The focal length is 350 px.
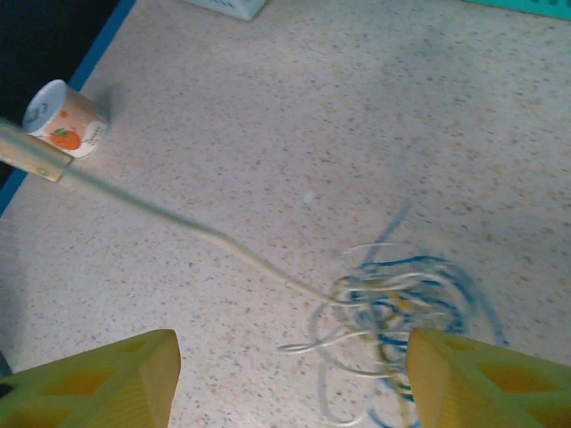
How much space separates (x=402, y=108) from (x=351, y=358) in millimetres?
177

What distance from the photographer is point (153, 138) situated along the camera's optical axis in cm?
38.8

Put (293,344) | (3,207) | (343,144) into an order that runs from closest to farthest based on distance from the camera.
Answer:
(293,344) < (343,144) < (3,207)

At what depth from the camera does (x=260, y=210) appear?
282 mm

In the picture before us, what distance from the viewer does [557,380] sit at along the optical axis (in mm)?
64

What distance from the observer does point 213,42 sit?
0.401m

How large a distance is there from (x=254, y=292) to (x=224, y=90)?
21.7cm

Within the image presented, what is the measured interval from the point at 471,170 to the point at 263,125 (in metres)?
0.177

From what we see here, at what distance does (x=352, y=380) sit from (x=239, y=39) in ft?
1.149

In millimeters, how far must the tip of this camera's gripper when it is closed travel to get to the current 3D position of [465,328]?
138

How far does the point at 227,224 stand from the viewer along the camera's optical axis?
29.4 cm

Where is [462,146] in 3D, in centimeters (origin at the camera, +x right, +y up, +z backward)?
(11.4, 4.6, -22.4)

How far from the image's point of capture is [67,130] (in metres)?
0.404

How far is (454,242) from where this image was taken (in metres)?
0.207

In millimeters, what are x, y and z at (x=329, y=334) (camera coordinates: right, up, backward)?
(27, -74, -221)

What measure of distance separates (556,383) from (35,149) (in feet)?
1.681

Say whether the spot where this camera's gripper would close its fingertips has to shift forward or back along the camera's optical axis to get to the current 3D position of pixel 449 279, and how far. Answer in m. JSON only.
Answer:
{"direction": "forward", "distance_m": 0.108}

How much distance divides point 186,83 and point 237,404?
334 mm

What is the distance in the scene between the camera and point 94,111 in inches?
16.82

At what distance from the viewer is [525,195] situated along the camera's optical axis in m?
0.198

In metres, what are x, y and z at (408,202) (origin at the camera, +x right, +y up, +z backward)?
(0.079, 0.010, -0.228)

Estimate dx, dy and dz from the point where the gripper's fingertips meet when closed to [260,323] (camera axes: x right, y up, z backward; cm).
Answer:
(-2.0, -4.0, -15.3)

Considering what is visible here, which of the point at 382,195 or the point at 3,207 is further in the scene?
the point at 3,207

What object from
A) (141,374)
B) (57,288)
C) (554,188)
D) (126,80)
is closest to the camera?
(141,374)

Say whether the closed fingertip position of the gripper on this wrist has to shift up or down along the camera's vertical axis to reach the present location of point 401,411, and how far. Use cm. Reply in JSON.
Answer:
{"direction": "down", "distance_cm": 7.1}

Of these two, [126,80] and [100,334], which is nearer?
[100,334]

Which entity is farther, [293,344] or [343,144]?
[343,144]
